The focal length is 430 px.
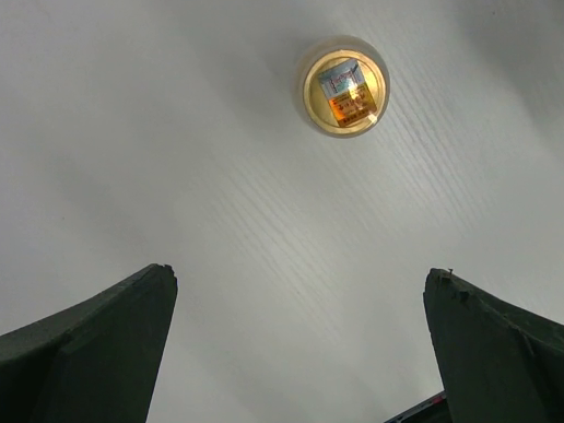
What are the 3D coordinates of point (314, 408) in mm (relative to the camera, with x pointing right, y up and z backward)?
(28, -168, -360)

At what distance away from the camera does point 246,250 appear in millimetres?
315

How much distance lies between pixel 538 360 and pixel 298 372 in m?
0.295

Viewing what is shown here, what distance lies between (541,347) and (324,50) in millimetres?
146

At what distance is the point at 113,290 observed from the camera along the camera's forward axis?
11.7 cm

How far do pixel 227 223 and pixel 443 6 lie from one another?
19.7cm

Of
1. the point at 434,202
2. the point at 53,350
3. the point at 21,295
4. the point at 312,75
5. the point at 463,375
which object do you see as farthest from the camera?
the point at 21,295

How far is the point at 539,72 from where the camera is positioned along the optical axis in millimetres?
261

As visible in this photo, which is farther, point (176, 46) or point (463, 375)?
point (176, 46)

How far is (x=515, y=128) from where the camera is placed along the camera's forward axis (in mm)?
273

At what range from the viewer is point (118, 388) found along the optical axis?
0.345ft

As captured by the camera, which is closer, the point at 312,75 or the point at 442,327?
the point at 442,327

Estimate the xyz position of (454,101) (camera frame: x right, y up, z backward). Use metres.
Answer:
(0.111, 0.071, -0.271)

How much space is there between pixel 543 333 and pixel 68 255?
1.061 ft

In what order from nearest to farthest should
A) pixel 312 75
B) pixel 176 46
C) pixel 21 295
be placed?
1. pixel 312 75
2. pixel 176 46
3. pixel 21 295

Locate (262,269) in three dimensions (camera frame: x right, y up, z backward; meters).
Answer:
(-0.014, -0.043, -0.320)

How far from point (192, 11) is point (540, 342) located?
0.852 feet

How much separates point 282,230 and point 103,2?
18.2 cm

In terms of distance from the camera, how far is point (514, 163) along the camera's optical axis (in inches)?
11.04

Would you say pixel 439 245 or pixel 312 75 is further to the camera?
pixel 439 245

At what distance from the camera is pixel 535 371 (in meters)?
0.076

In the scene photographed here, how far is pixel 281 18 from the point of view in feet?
0.862

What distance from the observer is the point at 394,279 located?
31.5 centimetres
